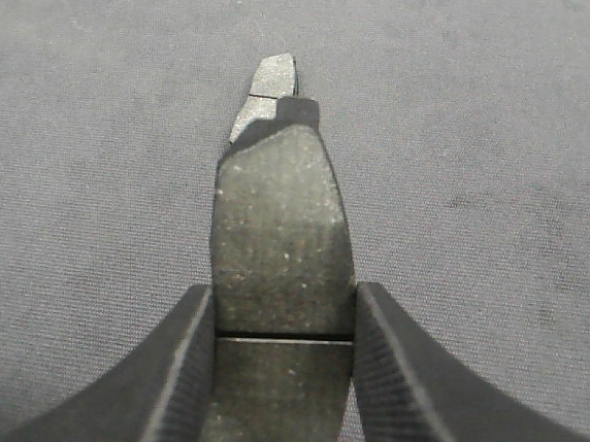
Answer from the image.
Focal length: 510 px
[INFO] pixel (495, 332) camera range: 29 centimetres.
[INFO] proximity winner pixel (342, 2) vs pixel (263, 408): Pixel (263, 408).
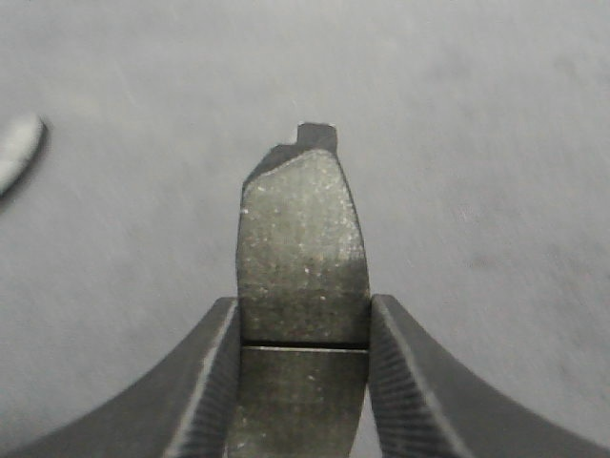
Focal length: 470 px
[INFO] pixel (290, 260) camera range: 12 centimetres.
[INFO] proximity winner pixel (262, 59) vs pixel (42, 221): Pixel (42, 221).
